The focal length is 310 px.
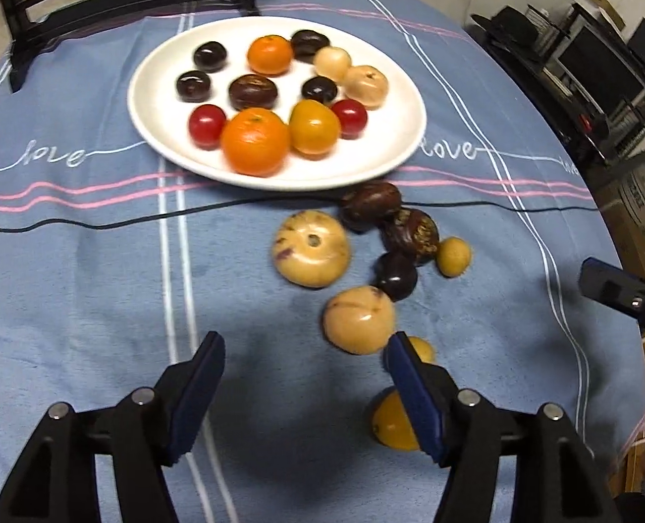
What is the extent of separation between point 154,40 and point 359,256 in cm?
35.2

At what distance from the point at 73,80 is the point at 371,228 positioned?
352 mm

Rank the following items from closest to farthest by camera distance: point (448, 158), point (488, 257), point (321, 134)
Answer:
1. point (321, 134)
2. point (488, 257)
3. point (448, 158)

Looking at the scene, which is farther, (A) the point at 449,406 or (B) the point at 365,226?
(B) the point at 365,226

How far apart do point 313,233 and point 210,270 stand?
67 millimetres

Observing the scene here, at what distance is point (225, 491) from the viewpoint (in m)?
0.13

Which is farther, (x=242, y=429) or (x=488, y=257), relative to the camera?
(x=488, y=257)

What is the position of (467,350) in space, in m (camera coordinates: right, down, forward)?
(0.102, 0.062, 0.194)

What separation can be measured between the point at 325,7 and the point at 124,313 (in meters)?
0.48

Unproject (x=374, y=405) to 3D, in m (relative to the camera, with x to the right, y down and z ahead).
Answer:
(0.032, 0.085, 0.168)

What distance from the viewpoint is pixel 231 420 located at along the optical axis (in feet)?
0.48

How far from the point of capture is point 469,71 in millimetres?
353

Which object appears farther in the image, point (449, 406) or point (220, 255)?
point (220, 255)

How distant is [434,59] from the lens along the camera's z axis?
34.2cm

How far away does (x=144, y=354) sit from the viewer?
15.0cm

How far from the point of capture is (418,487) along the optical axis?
0.15 m

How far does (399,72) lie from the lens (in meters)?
0.27

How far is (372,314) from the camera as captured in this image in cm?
16.4

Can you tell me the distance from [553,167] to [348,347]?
14.39 inches

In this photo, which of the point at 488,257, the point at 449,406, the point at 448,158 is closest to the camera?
the point at 449,406

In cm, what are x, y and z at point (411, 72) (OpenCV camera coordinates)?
(11.1, -22.7, 31.4)

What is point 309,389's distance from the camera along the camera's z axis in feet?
0.54

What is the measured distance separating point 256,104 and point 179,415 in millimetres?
224
